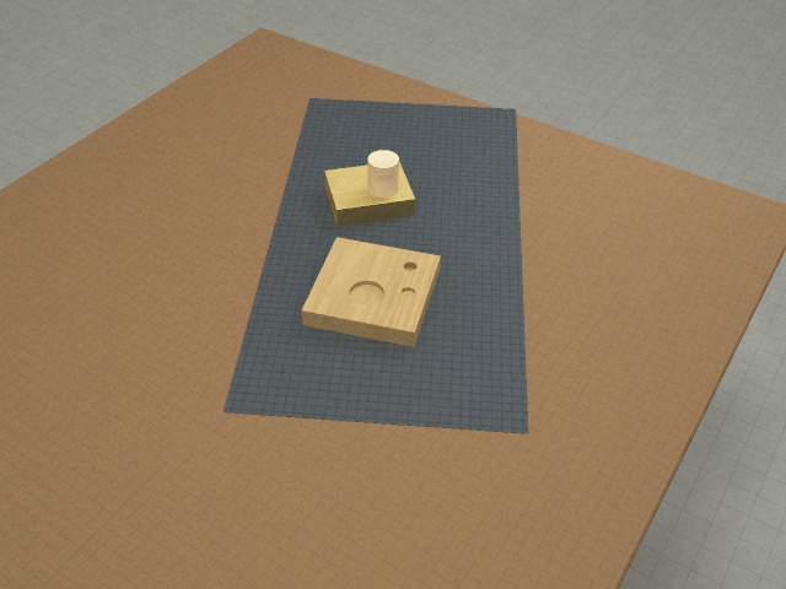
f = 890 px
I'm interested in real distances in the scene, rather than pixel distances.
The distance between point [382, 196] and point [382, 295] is 16.8 centimeters.
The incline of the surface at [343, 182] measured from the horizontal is 0 degrees.
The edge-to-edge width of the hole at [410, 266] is 1.6 centimeters.
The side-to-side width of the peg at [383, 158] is 3.9 centimeters.
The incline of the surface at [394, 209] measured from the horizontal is 90 degrees.
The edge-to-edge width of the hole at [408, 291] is 1.5 centimeters.
